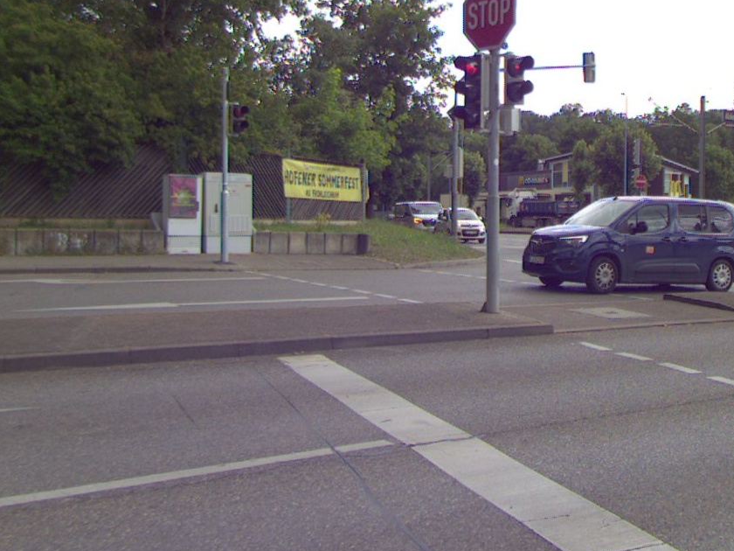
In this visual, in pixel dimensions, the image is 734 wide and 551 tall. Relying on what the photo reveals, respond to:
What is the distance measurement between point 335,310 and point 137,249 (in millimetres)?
9830

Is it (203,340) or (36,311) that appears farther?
(36,311)

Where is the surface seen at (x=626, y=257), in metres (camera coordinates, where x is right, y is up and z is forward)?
(4.70, 0.31, 15.22)

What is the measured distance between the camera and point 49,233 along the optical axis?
18340 millimetres

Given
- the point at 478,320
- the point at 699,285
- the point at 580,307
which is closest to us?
the point at 478,320

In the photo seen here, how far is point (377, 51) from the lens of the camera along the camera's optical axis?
42.0m

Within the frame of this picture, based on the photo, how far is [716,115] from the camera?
13.4 metres

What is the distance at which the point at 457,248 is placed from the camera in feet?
78.3

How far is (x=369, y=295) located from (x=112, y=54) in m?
12.6

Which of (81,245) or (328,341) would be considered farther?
(81,245)

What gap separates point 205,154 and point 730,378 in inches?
607

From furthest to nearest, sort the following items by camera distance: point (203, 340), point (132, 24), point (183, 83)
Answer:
point (132, 24)
point (183, 83)
point (203, 340)

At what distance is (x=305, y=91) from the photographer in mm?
27016

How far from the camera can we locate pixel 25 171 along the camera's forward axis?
1925 cm

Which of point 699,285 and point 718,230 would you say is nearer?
point 699,285

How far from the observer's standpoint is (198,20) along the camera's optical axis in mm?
25148

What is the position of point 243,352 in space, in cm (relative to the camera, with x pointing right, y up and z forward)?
(-116, -69, 842)

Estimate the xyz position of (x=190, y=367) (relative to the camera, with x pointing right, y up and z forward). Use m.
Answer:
(-1.51, -0.76, 7.72)

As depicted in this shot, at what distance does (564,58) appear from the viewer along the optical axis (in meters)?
28.4

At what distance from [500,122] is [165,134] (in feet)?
38.4

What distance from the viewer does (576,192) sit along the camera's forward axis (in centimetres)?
7468

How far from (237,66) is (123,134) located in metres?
5.51

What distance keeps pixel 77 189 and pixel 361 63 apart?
22.1 metres
